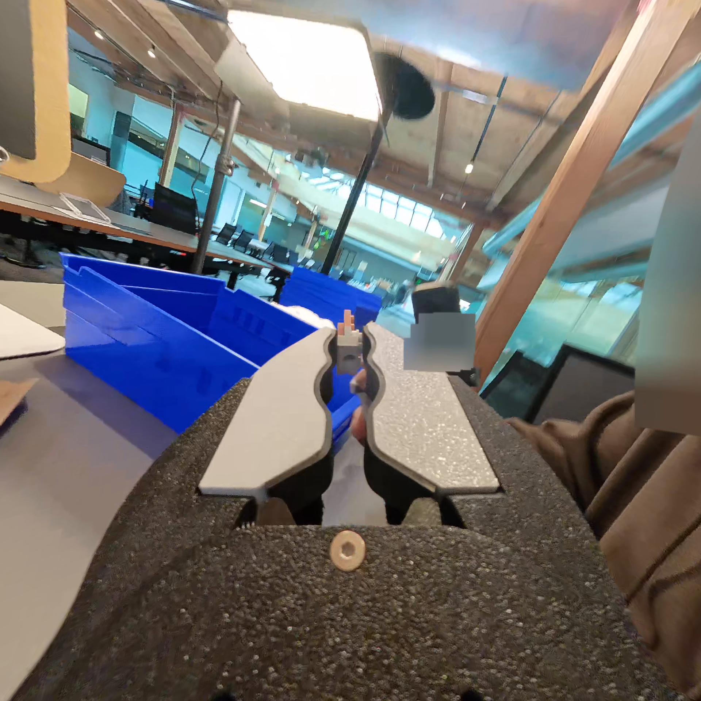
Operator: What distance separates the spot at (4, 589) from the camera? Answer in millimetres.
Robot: 134mm.
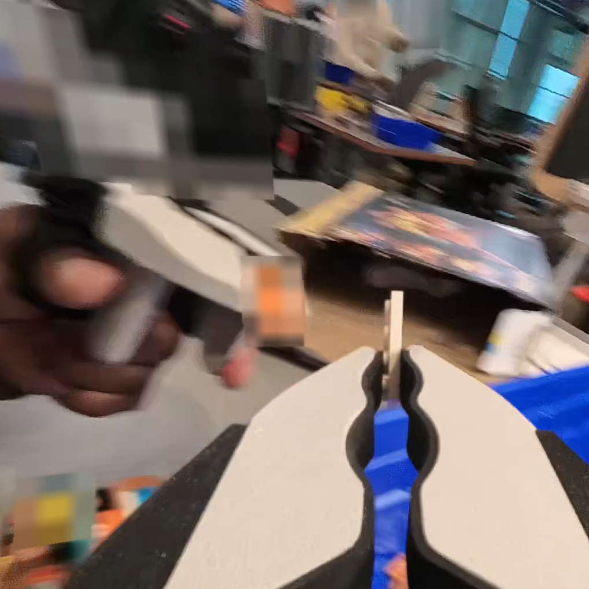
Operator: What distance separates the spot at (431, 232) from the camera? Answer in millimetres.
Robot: 522mm.
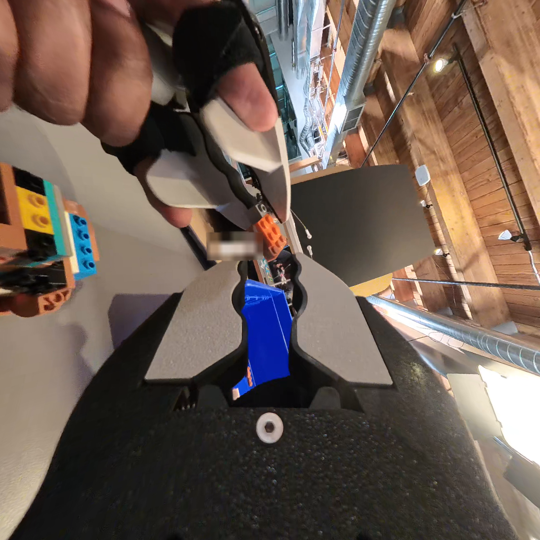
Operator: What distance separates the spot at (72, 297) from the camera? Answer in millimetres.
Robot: 142mm.
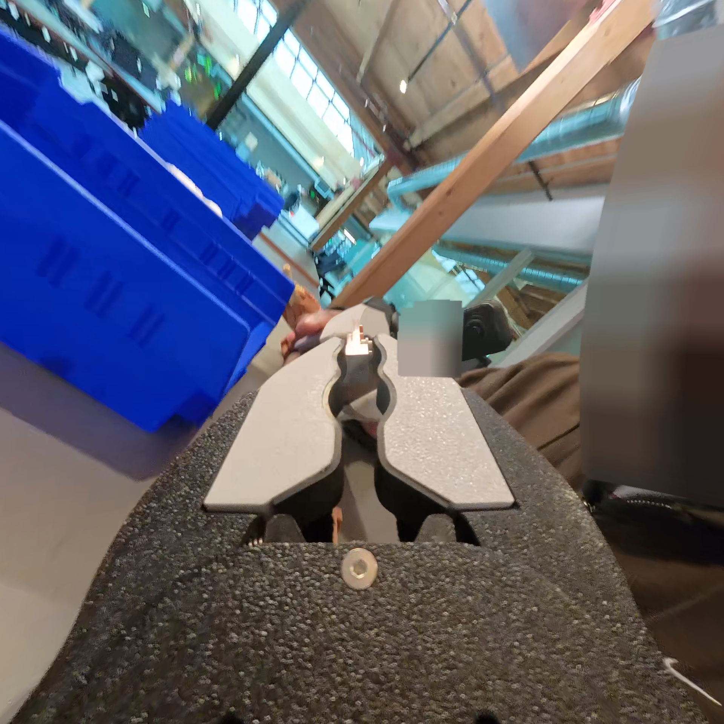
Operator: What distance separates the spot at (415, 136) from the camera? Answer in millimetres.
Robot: 4961mm.
